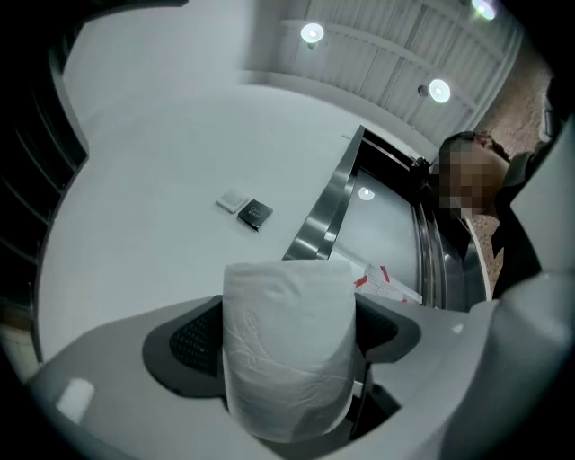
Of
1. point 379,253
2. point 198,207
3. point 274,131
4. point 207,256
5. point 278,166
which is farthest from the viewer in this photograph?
point 274,131

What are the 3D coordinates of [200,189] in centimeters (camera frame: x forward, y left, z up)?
(46.3, 33.4, 15.7)

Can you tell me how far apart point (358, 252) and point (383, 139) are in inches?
65.40

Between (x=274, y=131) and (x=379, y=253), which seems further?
(x=274, y=131)

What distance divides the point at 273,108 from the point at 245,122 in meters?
0.59

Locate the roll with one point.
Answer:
(288, 355)

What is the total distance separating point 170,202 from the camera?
1.340 ft

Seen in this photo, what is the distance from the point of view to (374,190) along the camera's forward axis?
101.5cm

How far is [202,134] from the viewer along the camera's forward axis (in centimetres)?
66.7

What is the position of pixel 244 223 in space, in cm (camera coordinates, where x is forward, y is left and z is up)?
(43.2, 13.8, 2.1)

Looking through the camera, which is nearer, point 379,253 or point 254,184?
point 254,184

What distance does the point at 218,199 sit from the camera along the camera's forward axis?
454 mm

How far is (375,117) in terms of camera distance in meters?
2.23

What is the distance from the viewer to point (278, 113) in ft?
3.45

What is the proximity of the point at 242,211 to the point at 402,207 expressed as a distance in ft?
4.30

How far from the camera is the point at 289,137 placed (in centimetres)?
80.7

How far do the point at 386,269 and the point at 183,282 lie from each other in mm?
915

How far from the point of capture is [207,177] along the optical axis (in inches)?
19.51
